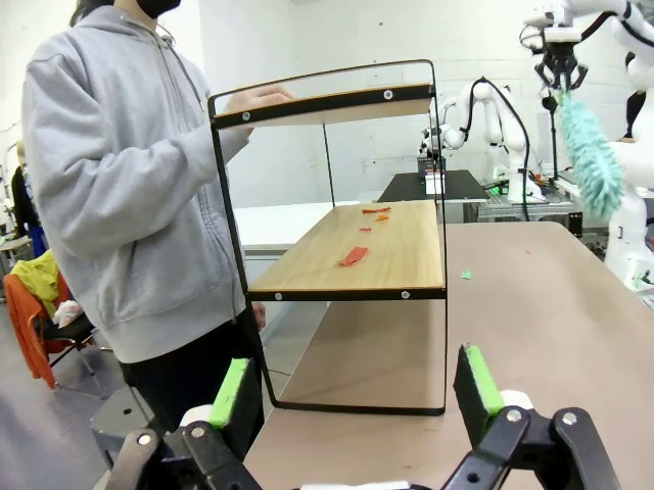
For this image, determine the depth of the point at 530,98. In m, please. 2.94 m.
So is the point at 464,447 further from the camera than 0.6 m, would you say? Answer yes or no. No.
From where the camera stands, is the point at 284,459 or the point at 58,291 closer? The point at 284,459.
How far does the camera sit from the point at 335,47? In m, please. 3.20 m.
